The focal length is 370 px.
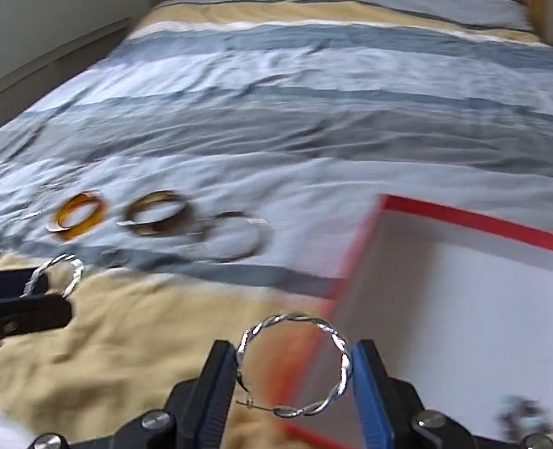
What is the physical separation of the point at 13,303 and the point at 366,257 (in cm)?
24.3

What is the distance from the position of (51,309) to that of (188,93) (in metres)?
0.62

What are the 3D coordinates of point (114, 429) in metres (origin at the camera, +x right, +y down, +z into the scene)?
(-0.111, 0.135, 0.206)

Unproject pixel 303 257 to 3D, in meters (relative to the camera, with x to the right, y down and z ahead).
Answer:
(0.023, 0.028, 0.317)

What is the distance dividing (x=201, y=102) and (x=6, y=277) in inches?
20.85

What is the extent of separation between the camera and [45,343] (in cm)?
26.2

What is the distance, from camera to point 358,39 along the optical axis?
0.95m

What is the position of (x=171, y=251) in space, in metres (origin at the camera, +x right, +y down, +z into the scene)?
(-0.099, 0.025, 0.341)

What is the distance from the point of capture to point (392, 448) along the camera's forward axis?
67 mm

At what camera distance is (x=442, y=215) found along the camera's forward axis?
29.0 centimetres

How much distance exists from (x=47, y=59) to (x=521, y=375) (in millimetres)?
2085

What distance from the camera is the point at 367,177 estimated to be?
1.307 feet

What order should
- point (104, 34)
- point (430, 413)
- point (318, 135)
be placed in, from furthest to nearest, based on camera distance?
1. point (104, 34)
2. point (318, 135)
3. point (430, 413)

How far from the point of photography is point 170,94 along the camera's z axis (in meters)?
0.71

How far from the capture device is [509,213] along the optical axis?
31.7 cm

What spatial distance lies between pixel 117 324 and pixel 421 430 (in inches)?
10.47

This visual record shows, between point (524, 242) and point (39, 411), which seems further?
point (524, 242)

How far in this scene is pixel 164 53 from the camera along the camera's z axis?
3.643 ft

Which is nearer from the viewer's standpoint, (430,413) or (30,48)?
(430,413)

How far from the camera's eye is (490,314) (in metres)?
0.24

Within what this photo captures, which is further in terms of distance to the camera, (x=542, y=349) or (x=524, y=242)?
(x=524, y=242)

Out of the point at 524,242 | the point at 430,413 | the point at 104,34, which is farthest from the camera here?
the point at 104,34

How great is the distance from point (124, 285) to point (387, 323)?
226 millimetres
